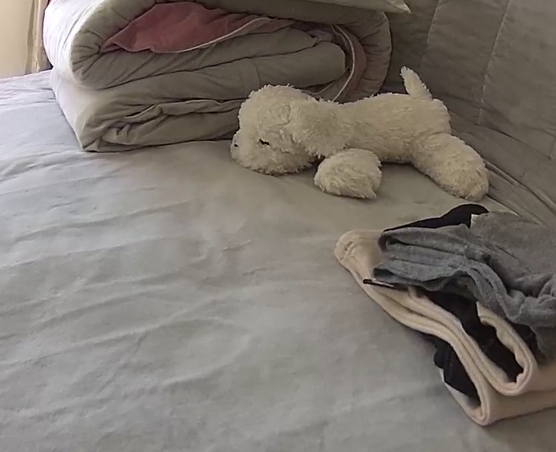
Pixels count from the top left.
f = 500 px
**Is the separation between the spot at pixel x=249, y=169 and the camera under 38 centimetres?**
No.

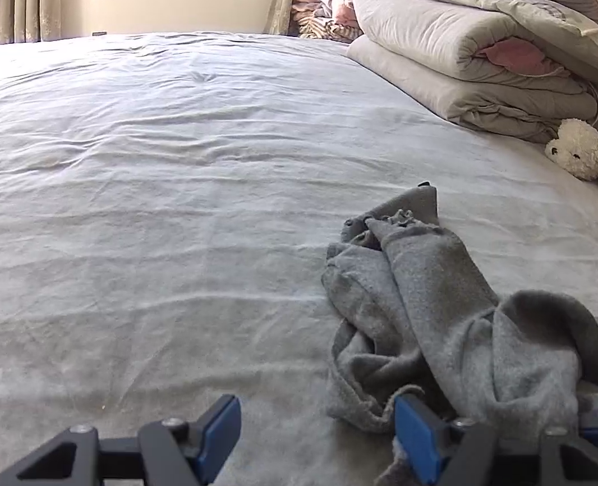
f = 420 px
**Is the separation between the spot at pixel x=290, y=97 and the camera under 50 centimetres?**
No.

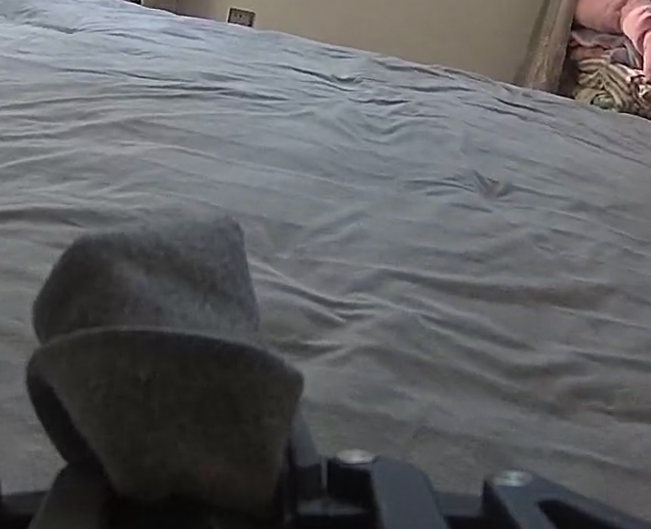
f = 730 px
**Is the separation between the spot at pixel x=395, y=286 and the camera under 100 centimetres?**
Yes.

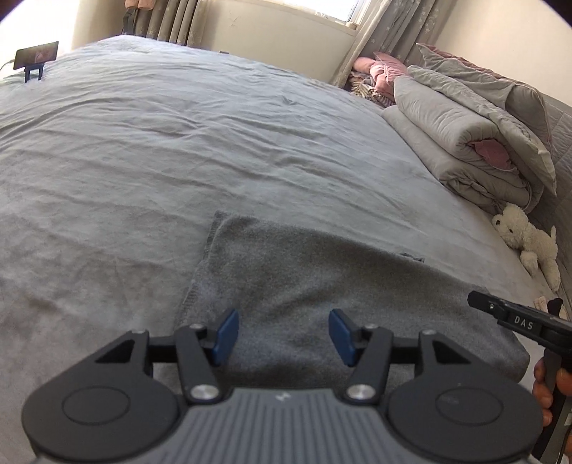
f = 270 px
**Is the separation between the spot at pixel x=217, y=111 and the camera under 70 centimetres?**
Yes.

